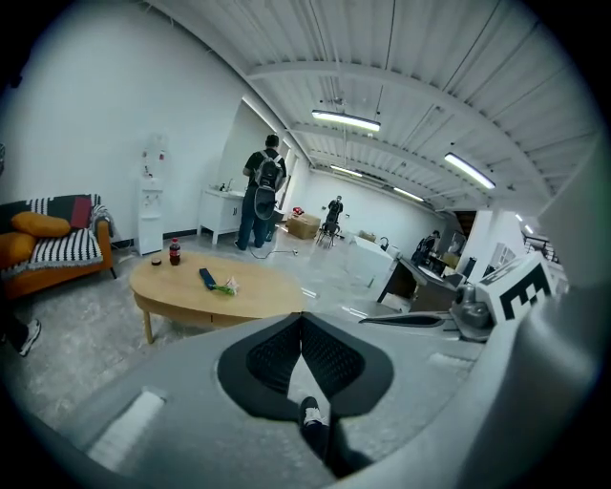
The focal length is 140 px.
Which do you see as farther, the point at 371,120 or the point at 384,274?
the point at 384,274

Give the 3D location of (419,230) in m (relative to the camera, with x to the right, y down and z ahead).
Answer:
(4.468, -0.469, 4.593)

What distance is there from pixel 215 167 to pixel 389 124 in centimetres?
319.1

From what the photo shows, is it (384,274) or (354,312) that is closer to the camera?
(354,312)

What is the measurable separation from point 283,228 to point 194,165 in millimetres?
3186

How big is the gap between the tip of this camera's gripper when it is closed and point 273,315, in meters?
0.62

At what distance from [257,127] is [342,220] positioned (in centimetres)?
410.3

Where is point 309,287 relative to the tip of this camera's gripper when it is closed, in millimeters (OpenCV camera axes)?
(93, 528, 1738)

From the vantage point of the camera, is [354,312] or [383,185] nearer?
[354,312]

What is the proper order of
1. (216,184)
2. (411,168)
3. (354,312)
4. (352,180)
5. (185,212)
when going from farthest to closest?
(352,180), (411,168), (216,184), (185,212), (354,312)

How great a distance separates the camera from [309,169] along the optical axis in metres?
5.33

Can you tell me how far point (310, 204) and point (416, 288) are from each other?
4.78 meters

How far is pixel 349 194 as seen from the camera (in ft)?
16.85

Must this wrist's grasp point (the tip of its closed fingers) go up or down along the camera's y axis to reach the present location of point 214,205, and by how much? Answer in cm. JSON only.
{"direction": "up", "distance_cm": 61.2}

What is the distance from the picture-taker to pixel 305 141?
13.820 feet

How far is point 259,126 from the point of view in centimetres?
258.2

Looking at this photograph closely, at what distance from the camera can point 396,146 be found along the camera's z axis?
2560mm

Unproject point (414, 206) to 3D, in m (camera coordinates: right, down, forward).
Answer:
(4.229, -1.361, 4.527)

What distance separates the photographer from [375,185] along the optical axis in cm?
474.9

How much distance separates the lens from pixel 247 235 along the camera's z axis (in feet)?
7.11

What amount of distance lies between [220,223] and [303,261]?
5.006 ft

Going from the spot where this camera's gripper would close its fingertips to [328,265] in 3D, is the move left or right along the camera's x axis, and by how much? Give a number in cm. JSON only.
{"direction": "right", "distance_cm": 51.7}

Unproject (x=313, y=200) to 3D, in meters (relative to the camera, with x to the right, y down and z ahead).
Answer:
(0.454, -1.696, 5.546)

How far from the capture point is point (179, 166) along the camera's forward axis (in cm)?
145.2

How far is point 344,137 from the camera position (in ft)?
9.11

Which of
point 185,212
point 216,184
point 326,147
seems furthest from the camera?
point 326,147

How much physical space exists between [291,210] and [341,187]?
2.09 m
